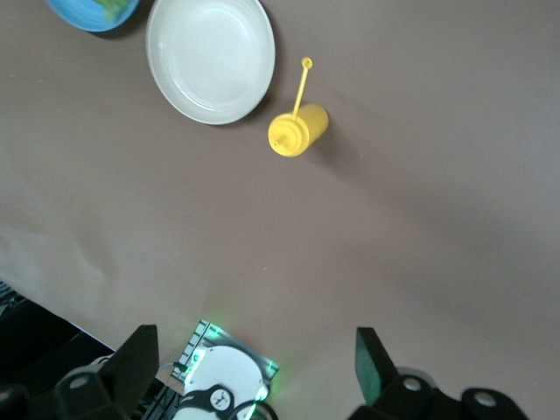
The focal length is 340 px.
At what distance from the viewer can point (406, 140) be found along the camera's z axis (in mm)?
476

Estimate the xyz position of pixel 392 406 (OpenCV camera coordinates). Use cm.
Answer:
(3.1, 5.4, 9.4)

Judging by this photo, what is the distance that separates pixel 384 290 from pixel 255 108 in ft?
1.215

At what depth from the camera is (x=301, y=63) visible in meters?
0.477

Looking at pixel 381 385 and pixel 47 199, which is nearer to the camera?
pixel 381 385

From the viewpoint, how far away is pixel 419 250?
0.532m

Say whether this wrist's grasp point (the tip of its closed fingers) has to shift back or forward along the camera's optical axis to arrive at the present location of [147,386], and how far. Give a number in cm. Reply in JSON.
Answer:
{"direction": "back", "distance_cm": 2.4}

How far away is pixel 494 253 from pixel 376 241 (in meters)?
0.172

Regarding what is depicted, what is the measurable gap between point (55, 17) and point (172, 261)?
0.468m

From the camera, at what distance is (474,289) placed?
532 millimetres

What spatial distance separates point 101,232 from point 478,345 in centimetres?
74.7

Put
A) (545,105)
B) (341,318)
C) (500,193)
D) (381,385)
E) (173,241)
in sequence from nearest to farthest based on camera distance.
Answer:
(381,385) → (545,105) → (500,193) → (341,318) → (173,241)

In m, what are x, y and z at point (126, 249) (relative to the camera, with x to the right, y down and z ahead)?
(-0.327, 0.081, 0.708)

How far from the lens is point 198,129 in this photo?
0.560 m

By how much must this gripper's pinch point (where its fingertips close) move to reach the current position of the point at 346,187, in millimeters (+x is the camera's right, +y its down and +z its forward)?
(111, -97, 362)

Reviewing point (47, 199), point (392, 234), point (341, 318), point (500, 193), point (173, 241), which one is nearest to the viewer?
point (500, 193)

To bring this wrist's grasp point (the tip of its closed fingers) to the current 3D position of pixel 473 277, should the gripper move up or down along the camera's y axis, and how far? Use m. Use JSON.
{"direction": "down", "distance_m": 0.044}

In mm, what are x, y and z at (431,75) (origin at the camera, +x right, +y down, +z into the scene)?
(195, -177, 439)

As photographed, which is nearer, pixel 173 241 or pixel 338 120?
pixel 338 120

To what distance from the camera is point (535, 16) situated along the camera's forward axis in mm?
389

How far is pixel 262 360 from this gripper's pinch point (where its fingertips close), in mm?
613

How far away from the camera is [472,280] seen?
1.730 feet

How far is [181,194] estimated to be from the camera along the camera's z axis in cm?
61.8

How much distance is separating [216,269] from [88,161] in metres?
0.323

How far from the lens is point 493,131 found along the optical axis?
0.443 metres

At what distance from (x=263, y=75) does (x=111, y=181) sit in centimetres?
37.2

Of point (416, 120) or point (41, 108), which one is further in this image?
point (41, 108)
